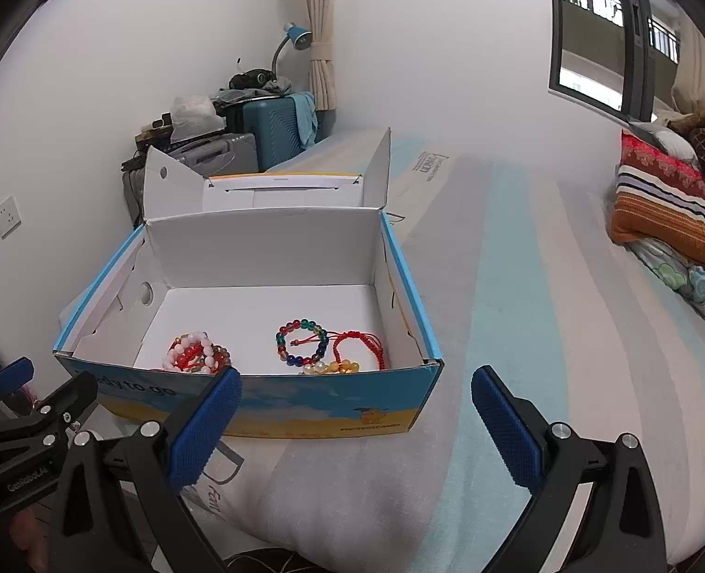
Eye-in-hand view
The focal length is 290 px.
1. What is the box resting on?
It is on a bed with a striped cover in grey, beige and pale blue.
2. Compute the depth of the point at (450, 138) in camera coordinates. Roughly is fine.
108 centimeters
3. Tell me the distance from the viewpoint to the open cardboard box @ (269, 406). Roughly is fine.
19 centimeters
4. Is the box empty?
No, it holds bracelets.
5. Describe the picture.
A gripper with blue pads is in front of an open box holding several beaded bracelets, with suitcases, a blue lamp and a window in the background.
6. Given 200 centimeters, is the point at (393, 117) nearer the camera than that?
Yes
